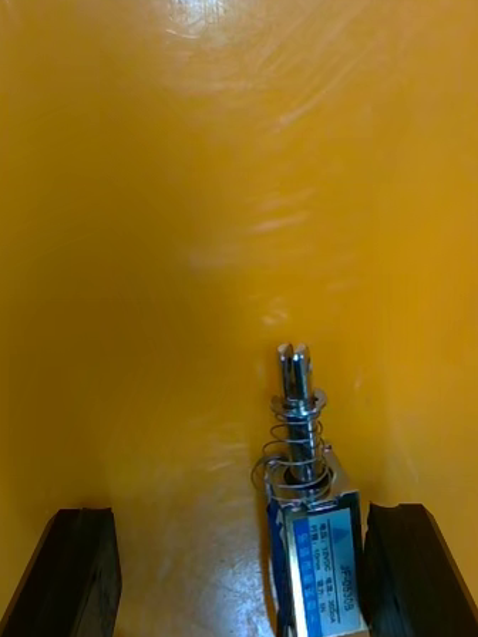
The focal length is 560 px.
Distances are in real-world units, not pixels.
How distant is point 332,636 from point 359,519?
0.075 feet

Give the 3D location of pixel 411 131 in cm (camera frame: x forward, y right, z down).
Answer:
(8.8, 2.8, -3.1)

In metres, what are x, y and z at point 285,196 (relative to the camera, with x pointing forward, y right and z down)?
(0.089, 0.008, -0.020)

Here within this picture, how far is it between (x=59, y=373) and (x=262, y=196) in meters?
0.04

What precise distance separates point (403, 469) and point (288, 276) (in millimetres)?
47

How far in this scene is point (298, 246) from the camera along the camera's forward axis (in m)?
0.09

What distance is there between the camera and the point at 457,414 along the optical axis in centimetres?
11.0

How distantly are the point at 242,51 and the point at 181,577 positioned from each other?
97 mm

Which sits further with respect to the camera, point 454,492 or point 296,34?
point 454,492

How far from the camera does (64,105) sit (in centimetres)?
8.0

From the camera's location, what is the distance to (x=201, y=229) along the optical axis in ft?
0.29

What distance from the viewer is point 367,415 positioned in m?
0.11

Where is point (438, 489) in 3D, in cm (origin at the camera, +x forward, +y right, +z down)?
(11.6, 4.0, 3.4)

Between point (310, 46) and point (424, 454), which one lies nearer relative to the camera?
point (310, 46)

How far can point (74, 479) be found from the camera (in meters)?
0.10

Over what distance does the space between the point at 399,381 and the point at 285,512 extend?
0.103 feet

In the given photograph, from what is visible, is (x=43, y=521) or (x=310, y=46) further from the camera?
(x=43, y=521)

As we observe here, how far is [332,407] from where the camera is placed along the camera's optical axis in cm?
10.5

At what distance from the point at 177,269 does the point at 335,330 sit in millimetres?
30

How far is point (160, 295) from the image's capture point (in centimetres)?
9.2

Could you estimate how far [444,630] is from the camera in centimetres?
7.8
